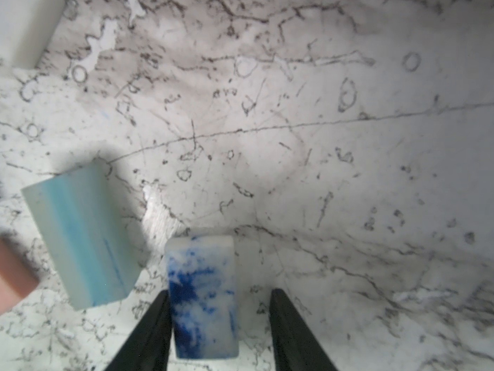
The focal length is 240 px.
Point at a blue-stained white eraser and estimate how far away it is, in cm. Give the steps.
Location: (200, 258)
Opposite edges: (170, 299), (235, 296)
Size in pixels = √((235 − 170)² + (299 − 296)²) = 65 px
True size ≈ 2.3 cm
Distance from the camera = focal length × true size / size in pixels = 240 × 2.3 / 65 = 8.5 cm
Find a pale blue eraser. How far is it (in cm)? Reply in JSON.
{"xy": [73, 210], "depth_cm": 7.8}
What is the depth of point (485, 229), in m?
0.089
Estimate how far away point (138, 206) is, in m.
0.091
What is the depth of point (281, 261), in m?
0.094
